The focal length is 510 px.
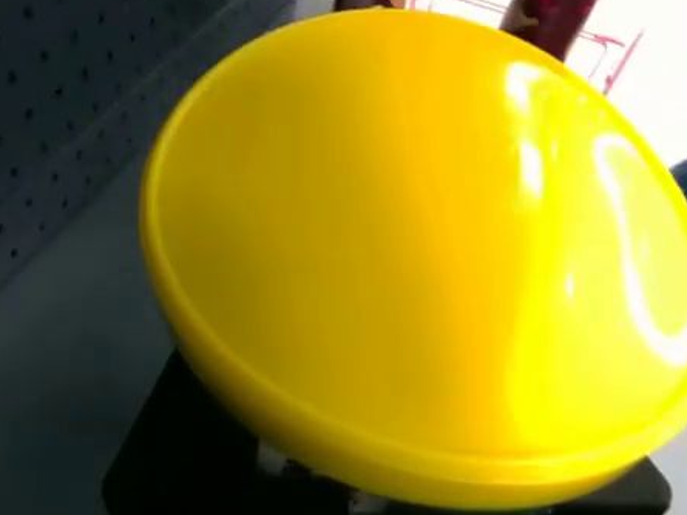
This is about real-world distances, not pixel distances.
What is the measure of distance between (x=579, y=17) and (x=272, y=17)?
297mm

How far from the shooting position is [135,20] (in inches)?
13.24

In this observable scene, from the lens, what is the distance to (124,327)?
1.001ft

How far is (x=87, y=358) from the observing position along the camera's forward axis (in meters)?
0.290

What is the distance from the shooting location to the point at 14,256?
314 mm

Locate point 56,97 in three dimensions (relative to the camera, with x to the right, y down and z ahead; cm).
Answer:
(-17.4, -9.7, 29.7)

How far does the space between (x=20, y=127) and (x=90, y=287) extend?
105 millimetres

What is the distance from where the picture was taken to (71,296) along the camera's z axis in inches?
12.34

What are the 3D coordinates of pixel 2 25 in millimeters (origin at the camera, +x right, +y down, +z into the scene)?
(-172, -118, 246)

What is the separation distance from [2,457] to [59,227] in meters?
0.156

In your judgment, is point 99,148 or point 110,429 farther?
point 99,148

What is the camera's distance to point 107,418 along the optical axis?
27.1 centimetres

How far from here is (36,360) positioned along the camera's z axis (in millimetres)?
286

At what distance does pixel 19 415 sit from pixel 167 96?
0.262m

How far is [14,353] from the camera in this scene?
11.27 inches

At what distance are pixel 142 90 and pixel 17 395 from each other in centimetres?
23.0

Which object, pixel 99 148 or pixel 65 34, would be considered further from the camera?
pixel 99 148

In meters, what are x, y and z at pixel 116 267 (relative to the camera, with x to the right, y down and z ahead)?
(-0.153, 0.007, 0.332)

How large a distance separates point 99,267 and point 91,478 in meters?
0.138

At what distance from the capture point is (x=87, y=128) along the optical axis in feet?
1.097

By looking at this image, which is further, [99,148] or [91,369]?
[99,148]
